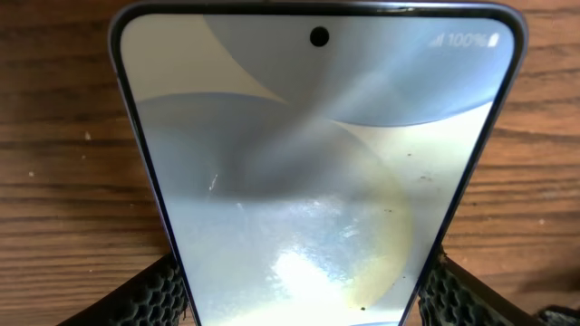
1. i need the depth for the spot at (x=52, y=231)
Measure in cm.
Somewhere near 8.4 cm.
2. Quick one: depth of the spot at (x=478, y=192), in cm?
Approximately 9.4 cm.
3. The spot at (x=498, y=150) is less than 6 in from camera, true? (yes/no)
yes
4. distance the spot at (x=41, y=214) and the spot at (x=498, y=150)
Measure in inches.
Looks like 5.1 in.
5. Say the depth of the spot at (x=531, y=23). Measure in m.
0.065 m, roughly.
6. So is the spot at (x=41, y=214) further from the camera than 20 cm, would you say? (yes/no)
no
